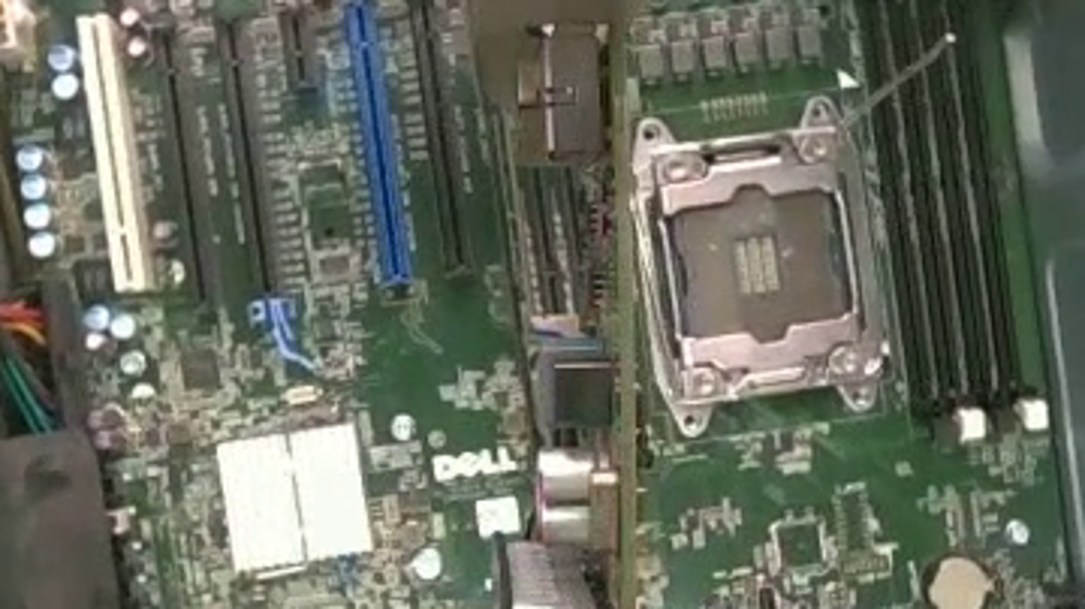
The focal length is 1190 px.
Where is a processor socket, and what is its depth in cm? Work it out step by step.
Position in the image: (757, 248)
Edge pixels: (742, 138), (773, 393)
Apparent span = √((773 - 742)² + (393 - 138)²) = 257 px
True span ≈ 8.2 cm
Depth = focal length · true span / apparent span = 1190 · 8.2 / 257 = 38.0 cm
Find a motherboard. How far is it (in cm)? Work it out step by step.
Position in the image: (314, 251)
Edge pixels: (83, 314), (1014, 177)
Apparent span = √((1014 - 83)² + (314 - 177)²) = 941 px
True span ≈ 30.3 cm
Depth = focal length · true span / apparent span = 1190 · 30.3 / 941 = 38.3 cm
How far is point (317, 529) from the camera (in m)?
0.37
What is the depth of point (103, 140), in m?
0.36
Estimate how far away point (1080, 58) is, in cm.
34.8
